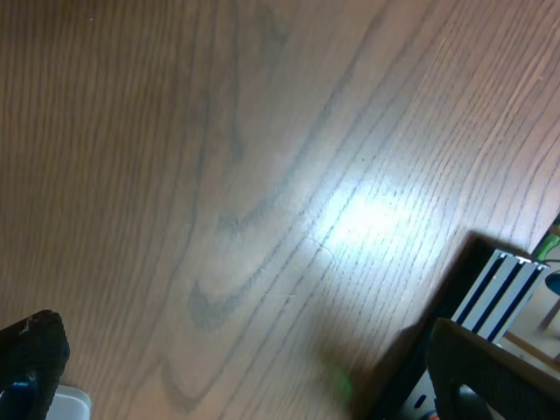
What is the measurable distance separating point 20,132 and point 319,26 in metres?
0.20

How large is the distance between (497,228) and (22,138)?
0.36m

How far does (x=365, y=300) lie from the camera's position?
32.5 cm

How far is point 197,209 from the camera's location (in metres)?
0.26

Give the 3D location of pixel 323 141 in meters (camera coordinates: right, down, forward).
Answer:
(0.029, -0.047, 0.265)

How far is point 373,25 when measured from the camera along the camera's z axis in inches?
9.62

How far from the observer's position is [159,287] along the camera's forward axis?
0.907 ft

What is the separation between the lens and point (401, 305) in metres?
0.34

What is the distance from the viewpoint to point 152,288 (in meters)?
0.28

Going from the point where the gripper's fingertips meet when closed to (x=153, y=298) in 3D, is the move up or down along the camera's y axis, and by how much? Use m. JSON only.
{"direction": "down", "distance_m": 0.032}

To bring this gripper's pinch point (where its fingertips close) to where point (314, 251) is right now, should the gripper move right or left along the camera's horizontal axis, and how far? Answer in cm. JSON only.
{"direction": "right", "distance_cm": 3.5}

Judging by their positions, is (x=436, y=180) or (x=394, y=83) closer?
(x=394, y=83)

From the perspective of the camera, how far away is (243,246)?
280 mm

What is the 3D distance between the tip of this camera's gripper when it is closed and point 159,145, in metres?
0.18

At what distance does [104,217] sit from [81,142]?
5.2 centimetres

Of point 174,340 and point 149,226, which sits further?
point 174,340

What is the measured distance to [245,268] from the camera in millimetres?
287

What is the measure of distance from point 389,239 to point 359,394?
16.1cm

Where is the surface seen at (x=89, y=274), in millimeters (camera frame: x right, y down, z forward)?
(-138, 47, 260)

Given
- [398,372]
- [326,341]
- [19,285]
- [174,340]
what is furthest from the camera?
[398,372]

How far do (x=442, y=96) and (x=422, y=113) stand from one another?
0.057 ft

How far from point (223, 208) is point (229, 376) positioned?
156 mm

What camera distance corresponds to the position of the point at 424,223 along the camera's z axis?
309 mm

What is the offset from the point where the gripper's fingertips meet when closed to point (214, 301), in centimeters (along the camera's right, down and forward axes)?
(-4.2, 3.7, 19.7)

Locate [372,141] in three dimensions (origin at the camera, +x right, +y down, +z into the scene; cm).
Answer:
(6.4, -4.8, 27.3)

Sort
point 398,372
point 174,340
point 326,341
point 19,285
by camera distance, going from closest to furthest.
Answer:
point 19,285
point 174,340
point 326,341
point 398,372

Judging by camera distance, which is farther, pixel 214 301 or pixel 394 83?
pixel 214 301
